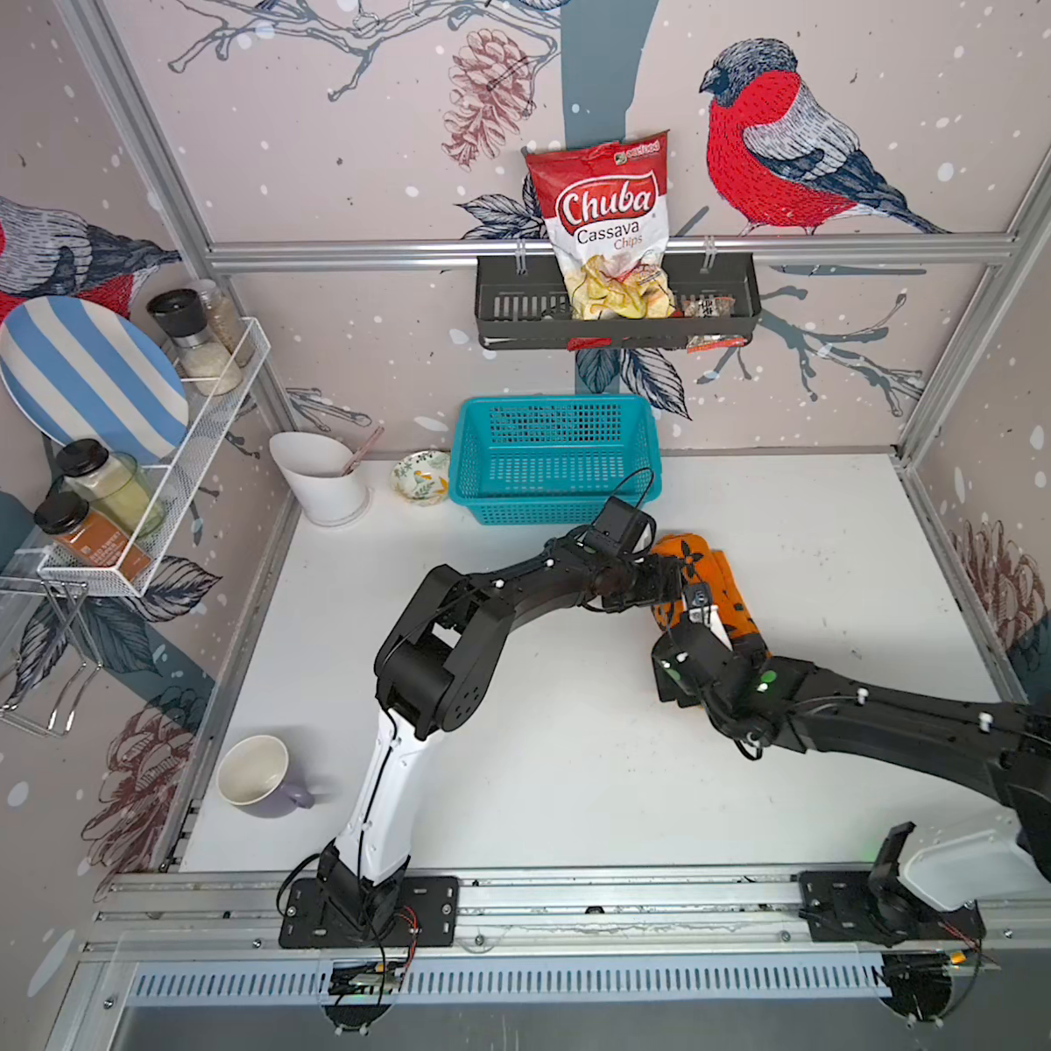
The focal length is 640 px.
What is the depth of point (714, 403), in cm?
122.5
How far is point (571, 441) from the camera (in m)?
1.24
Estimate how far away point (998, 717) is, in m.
0.47
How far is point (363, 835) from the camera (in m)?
0.62
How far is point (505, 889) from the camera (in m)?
0.78
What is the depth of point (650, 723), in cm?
90.0
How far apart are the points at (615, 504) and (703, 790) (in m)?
0.40
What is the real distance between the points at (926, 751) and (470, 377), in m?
0.92
